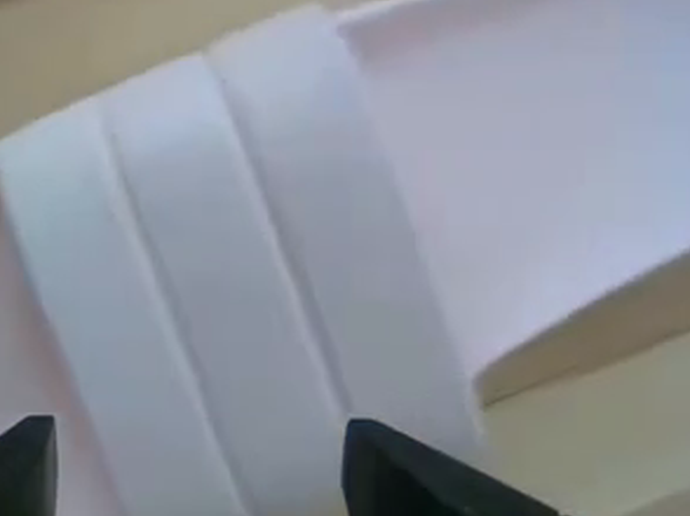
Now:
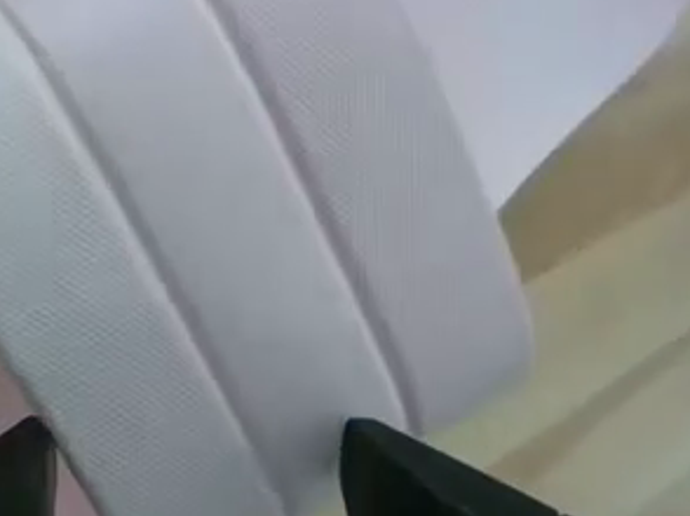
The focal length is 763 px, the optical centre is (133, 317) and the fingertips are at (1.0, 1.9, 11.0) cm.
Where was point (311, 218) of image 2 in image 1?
[297, 305]
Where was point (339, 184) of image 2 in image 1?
[321, 282]
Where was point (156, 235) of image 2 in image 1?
[178, 299]
